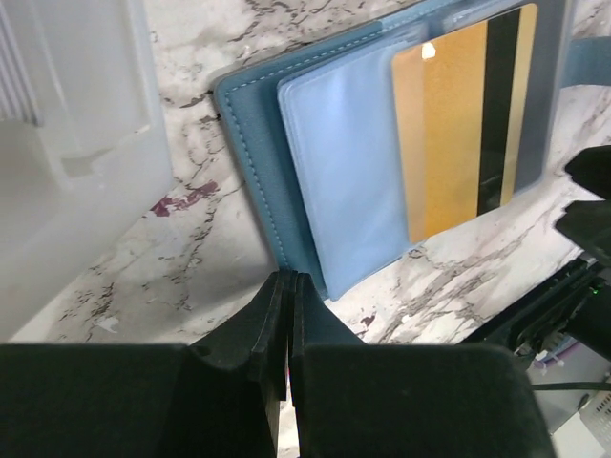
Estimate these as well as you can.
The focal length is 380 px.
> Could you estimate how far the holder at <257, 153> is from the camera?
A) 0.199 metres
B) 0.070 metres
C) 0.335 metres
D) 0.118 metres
D
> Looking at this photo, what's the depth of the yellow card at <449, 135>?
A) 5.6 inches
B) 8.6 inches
A
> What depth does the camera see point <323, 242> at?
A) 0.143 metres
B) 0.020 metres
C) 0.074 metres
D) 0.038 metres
A
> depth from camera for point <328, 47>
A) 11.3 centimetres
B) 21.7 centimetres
A
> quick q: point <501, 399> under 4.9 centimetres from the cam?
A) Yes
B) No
A
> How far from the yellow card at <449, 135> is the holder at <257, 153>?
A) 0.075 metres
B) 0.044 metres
A
